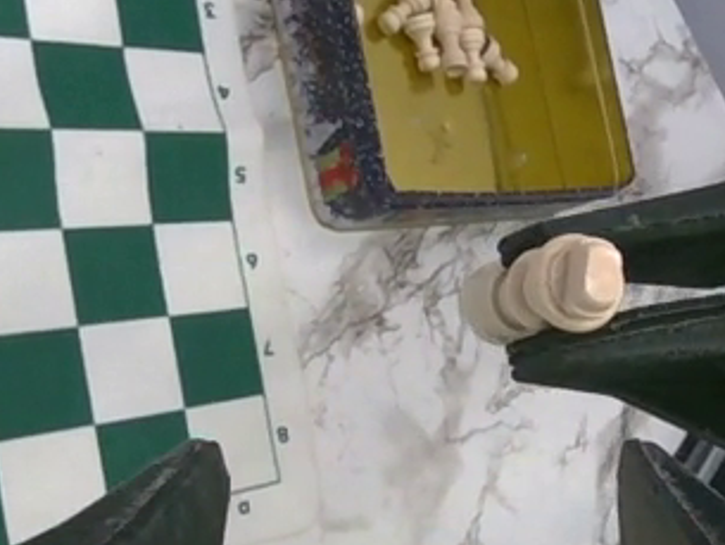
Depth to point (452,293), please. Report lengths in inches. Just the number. 20.2
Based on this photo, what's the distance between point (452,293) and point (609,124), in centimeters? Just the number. 12.5
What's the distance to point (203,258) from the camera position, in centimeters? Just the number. 43.2
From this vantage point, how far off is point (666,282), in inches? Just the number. 8.4
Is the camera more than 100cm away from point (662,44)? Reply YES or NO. NO.
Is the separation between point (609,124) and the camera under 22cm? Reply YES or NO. NO.
